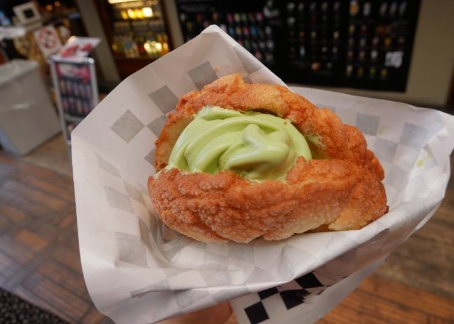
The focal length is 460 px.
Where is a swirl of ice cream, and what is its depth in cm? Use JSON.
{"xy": [239, 145], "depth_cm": 24.7}
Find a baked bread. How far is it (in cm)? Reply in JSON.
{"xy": [270, 199], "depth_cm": 23.6}
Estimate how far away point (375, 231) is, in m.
0.236
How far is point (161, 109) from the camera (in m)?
0.304
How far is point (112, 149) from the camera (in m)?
0.284
